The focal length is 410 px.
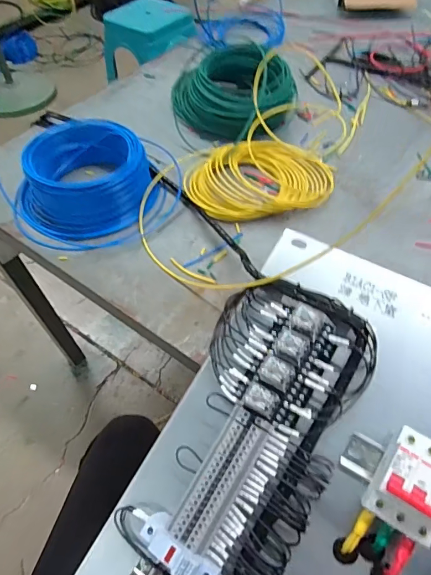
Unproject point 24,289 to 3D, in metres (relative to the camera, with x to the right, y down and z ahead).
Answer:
(-0.432, 0.006, 0.926)

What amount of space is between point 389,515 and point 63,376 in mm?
991

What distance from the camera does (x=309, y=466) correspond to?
387mm

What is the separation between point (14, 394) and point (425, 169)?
3.609ft

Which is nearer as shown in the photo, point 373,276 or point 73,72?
point 373,276

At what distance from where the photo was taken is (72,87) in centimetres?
212.0

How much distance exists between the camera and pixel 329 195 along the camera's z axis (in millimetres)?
636

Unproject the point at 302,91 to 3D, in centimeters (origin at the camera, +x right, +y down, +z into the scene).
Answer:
(17.9, -40.0, 83.6)

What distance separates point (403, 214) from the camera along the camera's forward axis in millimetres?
600

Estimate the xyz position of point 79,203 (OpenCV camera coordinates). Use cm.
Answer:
(-20.0, -12.3, 60.5)

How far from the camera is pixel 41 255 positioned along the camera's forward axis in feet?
1.90

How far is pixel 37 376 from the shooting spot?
1.14 meters

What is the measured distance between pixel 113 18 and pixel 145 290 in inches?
60.25

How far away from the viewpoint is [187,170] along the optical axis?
0.66m

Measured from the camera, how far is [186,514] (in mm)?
358

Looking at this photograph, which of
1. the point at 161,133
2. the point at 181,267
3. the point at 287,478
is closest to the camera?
the point at 287,478

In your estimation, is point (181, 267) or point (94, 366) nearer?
point (181, 267)

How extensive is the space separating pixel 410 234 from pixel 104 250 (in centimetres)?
44.0

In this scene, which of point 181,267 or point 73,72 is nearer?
point 181,267

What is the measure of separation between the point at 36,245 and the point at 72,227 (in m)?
0.06

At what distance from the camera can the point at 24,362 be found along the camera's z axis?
1156mm

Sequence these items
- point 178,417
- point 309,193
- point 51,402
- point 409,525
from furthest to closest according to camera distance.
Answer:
point 51,402 > point 309,193 > point 178,417 > point 409,525

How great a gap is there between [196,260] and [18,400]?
2.638 feet
